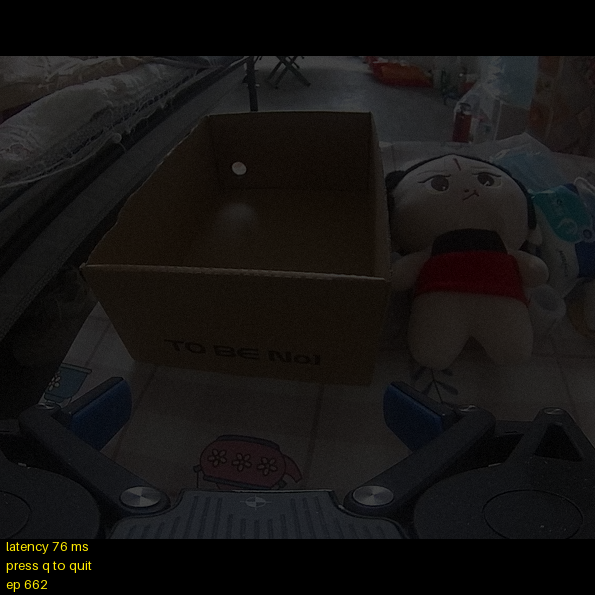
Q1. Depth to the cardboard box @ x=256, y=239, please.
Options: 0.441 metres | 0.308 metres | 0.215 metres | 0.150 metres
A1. 0.441 metres

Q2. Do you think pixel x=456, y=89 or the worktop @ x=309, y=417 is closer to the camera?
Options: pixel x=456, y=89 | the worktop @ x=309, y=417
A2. the worktop @ x=309, y=417

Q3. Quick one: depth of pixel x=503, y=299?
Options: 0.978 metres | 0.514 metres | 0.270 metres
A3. 0.270 metres

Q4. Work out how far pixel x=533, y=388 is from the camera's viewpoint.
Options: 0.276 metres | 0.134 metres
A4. 0.276 metres

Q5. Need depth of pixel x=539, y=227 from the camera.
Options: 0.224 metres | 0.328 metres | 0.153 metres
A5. 0.328 metres

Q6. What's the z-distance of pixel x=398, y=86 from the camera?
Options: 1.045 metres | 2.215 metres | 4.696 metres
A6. 2.215 metres

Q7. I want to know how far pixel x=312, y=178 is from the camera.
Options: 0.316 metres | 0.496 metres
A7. 0.496 metres

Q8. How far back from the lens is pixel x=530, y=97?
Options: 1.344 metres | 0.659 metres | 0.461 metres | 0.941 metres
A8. 0.941 metres

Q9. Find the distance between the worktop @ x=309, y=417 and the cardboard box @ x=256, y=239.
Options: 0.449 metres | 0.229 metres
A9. 0.229 metres

